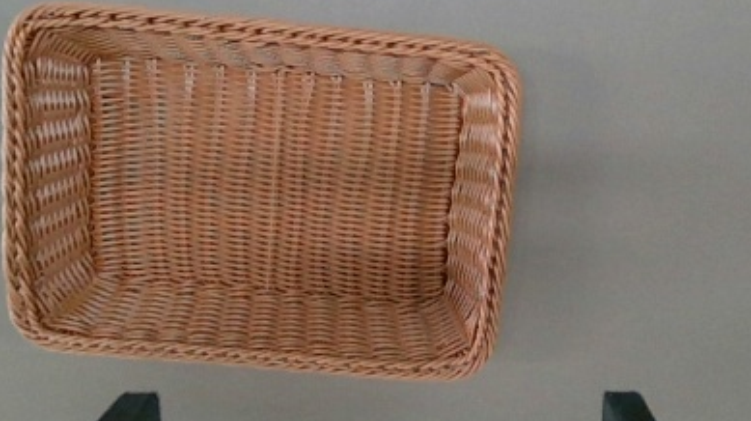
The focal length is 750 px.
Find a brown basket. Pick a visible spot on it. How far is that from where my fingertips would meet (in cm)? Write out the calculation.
Where the fingertips would meet: at (383, 409), depth ≈ 16.4 cm
Brown basket: at (259, 194), depth ≈ 56.5 cm
Forward = object depth − fingertip depth = 56.5 − 16.4 = 40.1 cm
Right of the fingertips ≈ -11.9 cm
Down from the fingertips ≈ -1.1 cm
Straight-line distance = √(forward² + right² + down²) = √(40.1² + (-11.9)² + (-1.1)²) = 41.8 cm
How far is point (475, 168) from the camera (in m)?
0.54
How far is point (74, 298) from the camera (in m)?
0.55
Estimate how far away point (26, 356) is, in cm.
58.4
